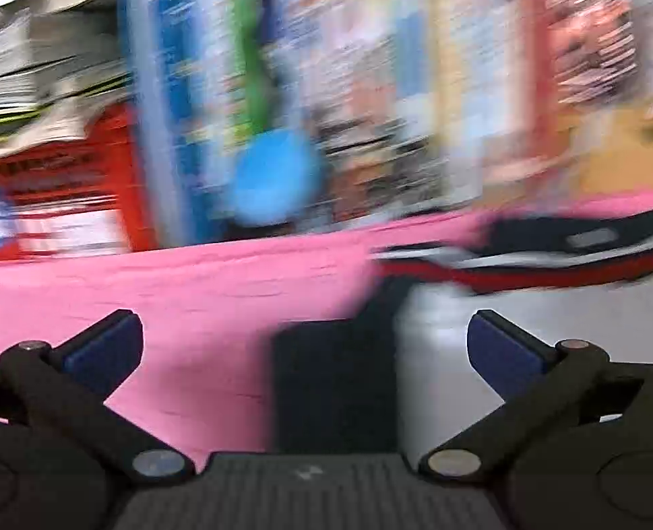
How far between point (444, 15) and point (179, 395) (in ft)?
1.186

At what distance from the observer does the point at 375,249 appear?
390 millimetres

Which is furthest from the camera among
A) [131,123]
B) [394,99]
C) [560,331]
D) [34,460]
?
[394,99]

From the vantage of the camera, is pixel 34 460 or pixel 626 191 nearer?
pixel 34 460

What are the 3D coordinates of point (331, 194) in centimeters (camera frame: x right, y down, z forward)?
(0.5, -6.0, 43.6)

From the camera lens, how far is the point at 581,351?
0.309ft

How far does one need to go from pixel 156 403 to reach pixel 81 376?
7.14 inches

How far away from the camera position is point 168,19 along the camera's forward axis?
1.090ft

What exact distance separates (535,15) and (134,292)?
0.397m

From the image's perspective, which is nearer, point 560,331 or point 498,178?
point 560,331

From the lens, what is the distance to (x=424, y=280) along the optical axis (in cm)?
32.3

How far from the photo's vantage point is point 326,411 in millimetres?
246

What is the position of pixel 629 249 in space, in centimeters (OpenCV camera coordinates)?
(21.7, -0.5, 31.8)

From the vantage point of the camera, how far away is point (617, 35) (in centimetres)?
39.5

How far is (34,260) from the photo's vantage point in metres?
0.396

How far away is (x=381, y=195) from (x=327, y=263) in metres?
0.101

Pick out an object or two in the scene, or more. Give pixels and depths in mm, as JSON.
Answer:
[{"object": "white garment", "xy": [647, 297], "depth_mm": 273}, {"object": "packed bookshelf", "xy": [412, 62], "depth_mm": 413}, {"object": "pink cloth", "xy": [189, 291], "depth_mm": 363}, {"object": "navy sleeve", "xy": [334, 385], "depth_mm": 260}]

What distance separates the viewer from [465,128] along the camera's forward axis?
1.439ft
